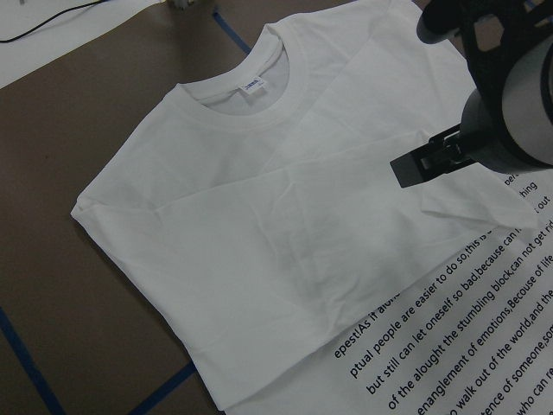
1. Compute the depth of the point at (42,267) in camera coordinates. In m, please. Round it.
0.41 m
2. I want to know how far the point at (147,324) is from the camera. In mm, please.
393 mm
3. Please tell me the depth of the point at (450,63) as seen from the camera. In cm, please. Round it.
54 cm
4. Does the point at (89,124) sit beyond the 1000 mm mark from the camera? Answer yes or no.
no
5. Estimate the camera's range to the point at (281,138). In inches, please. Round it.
19 in
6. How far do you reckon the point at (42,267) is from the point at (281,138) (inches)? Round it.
11 in
